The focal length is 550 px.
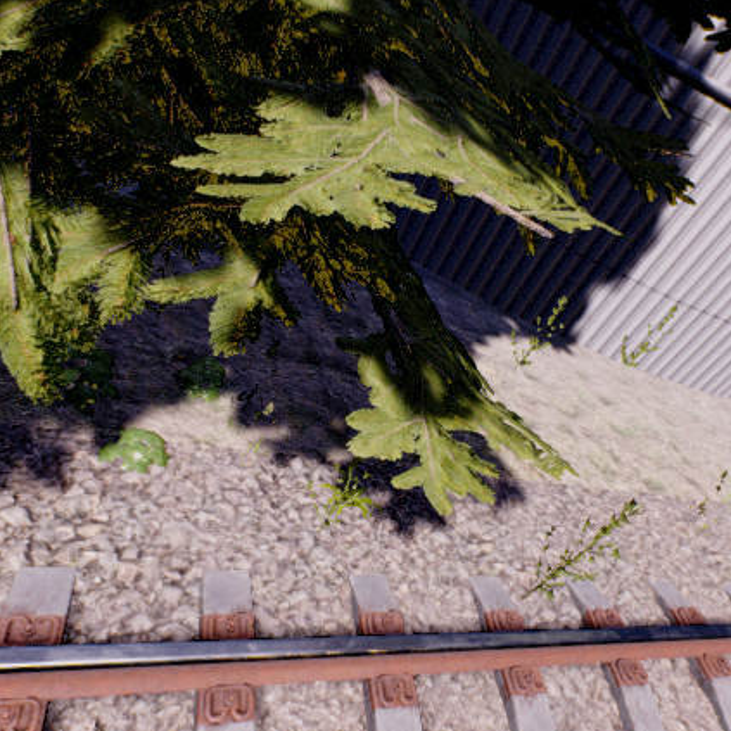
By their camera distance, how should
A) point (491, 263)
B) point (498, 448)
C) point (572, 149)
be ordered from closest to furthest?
point (498, 448), point (572, 149), point (491, 263)

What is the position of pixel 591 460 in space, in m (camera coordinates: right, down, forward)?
(2.08, 0.87, 4.91)

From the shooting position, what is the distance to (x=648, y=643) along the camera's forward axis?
10.5 feet

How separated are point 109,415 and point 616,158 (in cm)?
422

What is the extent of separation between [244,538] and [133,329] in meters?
1.82

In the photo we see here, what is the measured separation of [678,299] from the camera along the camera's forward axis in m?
6.03

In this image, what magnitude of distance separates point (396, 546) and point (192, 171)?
2.36m

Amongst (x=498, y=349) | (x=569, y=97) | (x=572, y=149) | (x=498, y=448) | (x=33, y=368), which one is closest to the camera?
(x=33, y=368)

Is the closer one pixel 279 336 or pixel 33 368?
pixel 33 368

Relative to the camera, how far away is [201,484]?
3188 millimetres

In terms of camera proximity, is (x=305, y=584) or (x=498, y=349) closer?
(x=305, y=584)

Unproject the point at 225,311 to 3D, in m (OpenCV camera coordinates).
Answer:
(-0.66, -0.25, 2.71)

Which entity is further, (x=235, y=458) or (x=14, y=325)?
(x=235, y=458)

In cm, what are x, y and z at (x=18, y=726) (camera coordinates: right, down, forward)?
(-121, 127, 198)

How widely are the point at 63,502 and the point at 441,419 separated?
199cm

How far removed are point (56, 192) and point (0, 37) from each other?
70 cm

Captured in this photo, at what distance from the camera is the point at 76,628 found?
2.38 meters

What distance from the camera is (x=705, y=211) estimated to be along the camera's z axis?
5.42 m

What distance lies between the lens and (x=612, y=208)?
5537mm

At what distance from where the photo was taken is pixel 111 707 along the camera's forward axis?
2.21 meters

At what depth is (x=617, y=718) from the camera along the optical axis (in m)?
2.97

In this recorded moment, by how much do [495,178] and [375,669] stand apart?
7.27 feet

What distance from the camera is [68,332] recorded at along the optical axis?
250 cm
